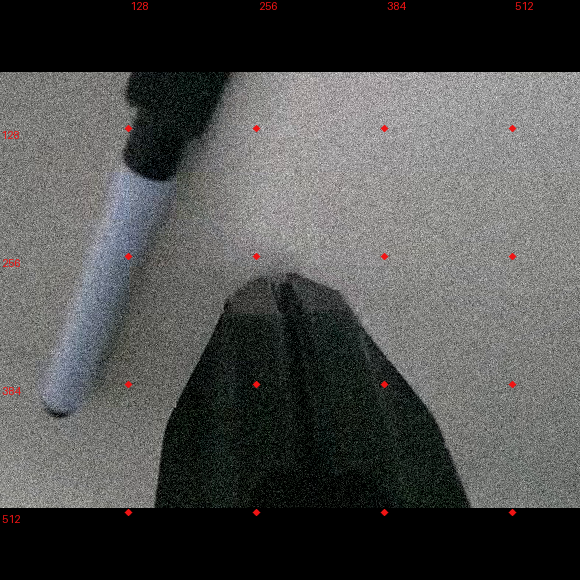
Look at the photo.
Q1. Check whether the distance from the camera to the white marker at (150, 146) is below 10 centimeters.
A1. yes

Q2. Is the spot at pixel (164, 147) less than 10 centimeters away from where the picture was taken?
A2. yes

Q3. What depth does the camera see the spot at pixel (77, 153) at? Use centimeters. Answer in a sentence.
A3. The spot at pixel (77, 153) sits 8.6 centimeters from the camera.

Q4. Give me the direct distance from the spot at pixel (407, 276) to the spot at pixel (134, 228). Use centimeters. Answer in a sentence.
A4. The distance of the spot at pixel (407, 276) from the spot at pixel (134, 228) is about 4.4 centimeters.

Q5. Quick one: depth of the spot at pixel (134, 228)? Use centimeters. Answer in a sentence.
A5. The spot at pixel (134, 228) is at a depth of 9.2 centimeters.

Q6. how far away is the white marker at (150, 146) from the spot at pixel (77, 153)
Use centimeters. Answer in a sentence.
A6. Measured point to point, the spot at pixel (77, 153) and the white marker at (150, 146) are 1.6 centimeters apart.

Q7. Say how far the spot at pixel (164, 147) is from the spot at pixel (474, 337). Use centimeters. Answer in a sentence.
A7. As the crow flies, the spot at pixel (164, 147) to the spot at pixel (474, 337) is 6.0 centimeters.

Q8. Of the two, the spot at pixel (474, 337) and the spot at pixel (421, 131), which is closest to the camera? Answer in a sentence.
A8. Of the two, the spot at pixel (474, 337) and the spot at pixel (421, 131), the one nearest the camera is the spot at pixel (421, 131).

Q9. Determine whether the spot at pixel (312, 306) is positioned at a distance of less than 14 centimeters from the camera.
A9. yes

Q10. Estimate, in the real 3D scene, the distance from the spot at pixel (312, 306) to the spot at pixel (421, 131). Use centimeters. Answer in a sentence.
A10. The distance of the spot at pixel (312, 306) from the spot at pixel (421, 131) is about 2.8 centimeters.

